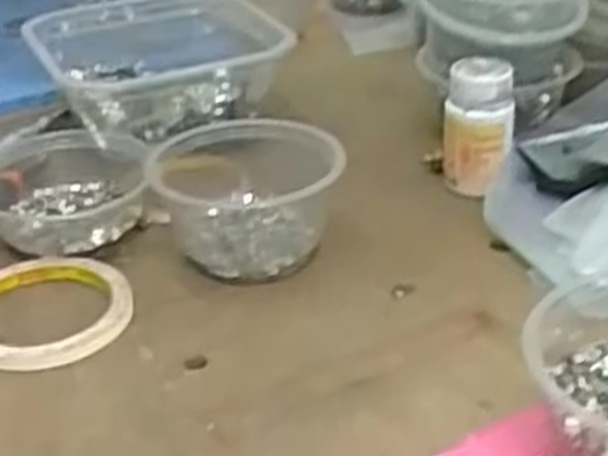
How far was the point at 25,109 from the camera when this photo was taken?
31.21 inches

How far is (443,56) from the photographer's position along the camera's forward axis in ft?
2.242

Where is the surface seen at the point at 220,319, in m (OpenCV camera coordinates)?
(-0.046, 0.050, 0.561)

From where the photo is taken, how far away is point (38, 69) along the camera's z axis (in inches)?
30.86

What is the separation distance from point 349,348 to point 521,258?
0.439 feet

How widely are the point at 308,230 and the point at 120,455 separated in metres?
0.205

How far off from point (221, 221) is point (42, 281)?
111mm

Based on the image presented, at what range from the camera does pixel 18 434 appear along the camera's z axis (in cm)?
48.2

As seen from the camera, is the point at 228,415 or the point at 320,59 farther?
the point at 320,59

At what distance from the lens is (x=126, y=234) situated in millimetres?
625

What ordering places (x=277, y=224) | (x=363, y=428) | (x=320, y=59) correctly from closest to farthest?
(x=363, y=428) → (x=277, y=224) → (x=320, y=59)

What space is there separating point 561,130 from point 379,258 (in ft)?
0.608

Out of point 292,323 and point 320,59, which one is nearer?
point 292,323

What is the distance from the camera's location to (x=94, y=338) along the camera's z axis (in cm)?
54.1

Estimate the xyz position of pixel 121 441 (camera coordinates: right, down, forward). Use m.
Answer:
(-0.085, 0.099, 0.475)

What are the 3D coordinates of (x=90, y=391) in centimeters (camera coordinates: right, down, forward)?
(-10.6, 8.1, 50.8)

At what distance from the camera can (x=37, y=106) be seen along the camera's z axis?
0.790 m

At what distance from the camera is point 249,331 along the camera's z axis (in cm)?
55.3

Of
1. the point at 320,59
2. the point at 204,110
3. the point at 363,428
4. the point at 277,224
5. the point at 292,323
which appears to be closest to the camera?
the point at 363,428

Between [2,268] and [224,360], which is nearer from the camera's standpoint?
[224,360]

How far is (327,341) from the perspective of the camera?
53.9 centimetres

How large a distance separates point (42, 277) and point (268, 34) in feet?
0.910

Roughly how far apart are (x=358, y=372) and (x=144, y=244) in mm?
177
